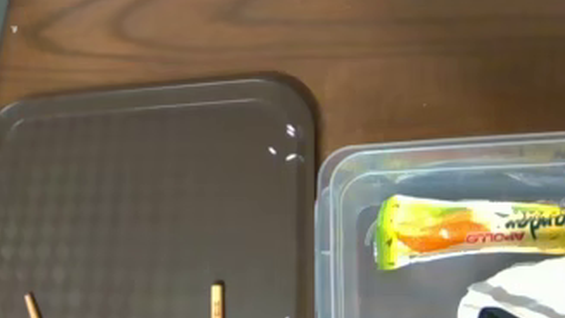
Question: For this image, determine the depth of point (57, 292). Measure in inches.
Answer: The camera is separated from point (57, 292) by 16.5 in.

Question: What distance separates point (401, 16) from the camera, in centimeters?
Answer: The camera is separated from point (401, 16) by 44.1 cm.

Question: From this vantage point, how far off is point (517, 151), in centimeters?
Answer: The distance between the lens and point (517, 151) is 39.2 cm.

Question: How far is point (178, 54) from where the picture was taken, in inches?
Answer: From the lens, point (178, 54) is about 18.5 in away.

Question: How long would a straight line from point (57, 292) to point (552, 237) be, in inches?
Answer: The Euclidean distance from point (57, 292) to point (552, 237) measures 13.4 in.

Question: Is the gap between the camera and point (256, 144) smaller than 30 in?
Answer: Yes

